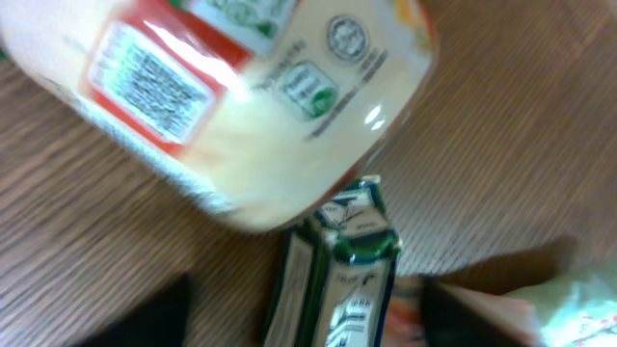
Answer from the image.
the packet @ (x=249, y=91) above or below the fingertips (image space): above
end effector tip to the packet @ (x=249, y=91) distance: 0.067 m
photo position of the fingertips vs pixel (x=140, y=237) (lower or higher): lower
